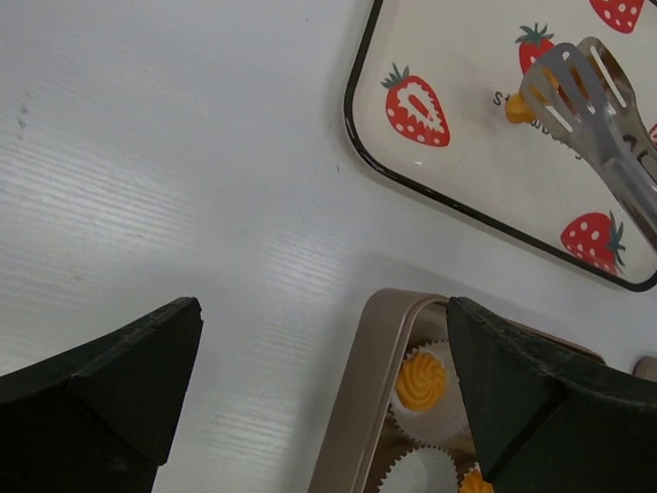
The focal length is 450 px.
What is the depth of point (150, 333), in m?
0.111
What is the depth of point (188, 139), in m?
0.267
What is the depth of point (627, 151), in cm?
24.8
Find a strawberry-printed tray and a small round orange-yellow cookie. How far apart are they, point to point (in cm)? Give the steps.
Strawberry-printed tray: pixel (448, 47), depth ≈ 33.8 cm
Small round orange-yellow cookie: pixel (420, 386), depth ≈ 32.0 cm
Offset in the image plane ≈ 25.0 cm
Depth offset = 33.8 − 32.0 = 1.8 cm
Straight-line distance = √(offset in the image plane² + depth offset²) = √(25.0² + 1.8²) = 25.1 cm
